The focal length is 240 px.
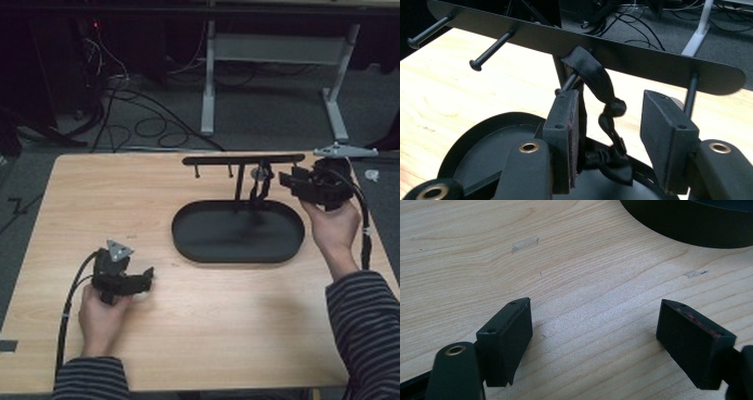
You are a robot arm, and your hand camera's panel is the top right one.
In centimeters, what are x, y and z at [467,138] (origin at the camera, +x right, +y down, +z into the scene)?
(-14.7, 5.3, 32.9)

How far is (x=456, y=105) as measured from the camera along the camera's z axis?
0.410m

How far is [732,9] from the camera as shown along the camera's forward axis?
1.648 meters

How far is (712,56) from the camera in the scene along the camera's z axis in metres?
1.344

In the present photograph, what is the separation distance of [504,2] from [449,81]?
1.148 m

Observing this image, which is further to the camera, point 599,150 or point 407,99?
point 407,99

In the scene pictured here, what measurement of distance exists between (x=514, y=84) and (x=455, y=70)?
140 mm

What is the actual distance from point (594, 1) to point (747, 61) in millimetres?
1006

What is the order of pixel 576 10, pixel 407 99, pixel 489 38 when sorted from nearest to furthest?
pixel 407 99 < pixel 489 38 < pixel 576 10

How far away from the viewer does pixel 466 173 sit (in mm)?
316

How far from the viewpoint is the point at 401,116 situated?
0.410 m

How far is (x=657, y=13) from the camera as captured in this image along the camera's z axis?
1.510 m

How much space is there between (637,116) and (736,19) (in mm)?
1708

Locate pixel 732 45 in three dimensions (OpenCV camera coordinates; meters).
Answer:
(0.962, -0.338, 1.391)

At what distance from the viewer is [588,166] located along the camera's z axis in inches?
8.96

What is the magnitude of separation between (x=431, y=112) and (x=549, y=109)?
0.200 meters

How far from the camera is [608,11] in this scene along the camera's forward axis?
65.18 inches

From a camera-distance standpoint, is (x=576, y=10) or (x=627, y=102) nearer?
(x=627, y=102)

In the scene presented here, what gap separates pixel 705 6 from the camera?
1330 millimetres

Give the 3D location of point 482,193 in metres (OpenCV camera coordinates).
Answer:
(-0.026, 0.026, 0.067)

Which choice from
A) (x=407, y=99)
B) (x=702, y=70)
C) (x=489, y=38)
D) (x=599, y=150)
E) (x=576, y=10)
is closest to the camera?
(x=702, y=70)

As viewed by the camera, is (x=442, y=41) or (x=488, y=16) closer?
(x=488, y=16)

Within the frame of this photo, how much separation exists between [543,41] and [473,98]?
0.291m
